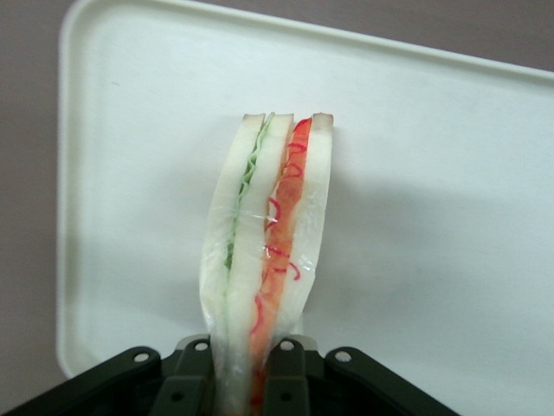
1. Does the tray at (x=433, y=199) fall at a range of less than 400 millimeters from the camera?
Yep.
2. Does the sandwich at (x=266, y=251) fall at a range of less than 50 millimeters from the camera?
Nope.
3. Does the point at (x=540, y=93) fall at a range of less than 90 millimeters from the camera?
Nope.
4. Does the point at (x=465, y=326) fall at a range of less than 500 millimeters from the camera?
Yep.
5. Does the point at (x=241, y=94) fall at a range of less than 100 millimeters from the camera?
Nope.
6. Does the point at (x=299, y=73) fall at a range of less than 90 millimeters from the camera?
Nope.
